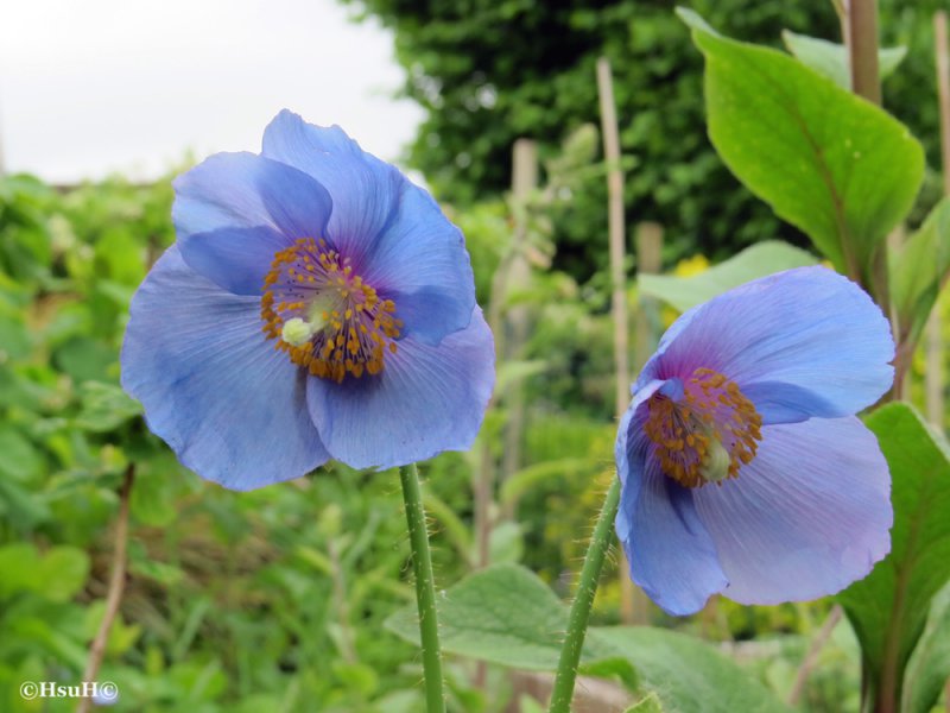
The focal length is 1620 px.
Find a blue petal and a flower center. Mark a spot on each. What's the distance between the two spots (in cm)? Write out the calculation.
Blue petal: at (789, 344), depth ≈ 36.9 cm
Flower center: at (325, 313), depth ≈ 38.4 cm
Gap in the image plane ≈ 10.7 cm
Depth gap = 38.4 − 36.9 = 1.5 cm
Distance = √(gap in the image plane² + depth gap²) = √(10.7² + 1.5²) = 10.8 cm
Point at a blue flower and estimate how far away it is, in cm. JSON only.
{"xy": [306, 317], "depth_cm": 38.8}
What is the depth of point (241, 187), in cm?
37.9
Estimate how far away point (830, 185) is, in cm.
49.7
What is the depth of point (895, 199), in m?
0.49
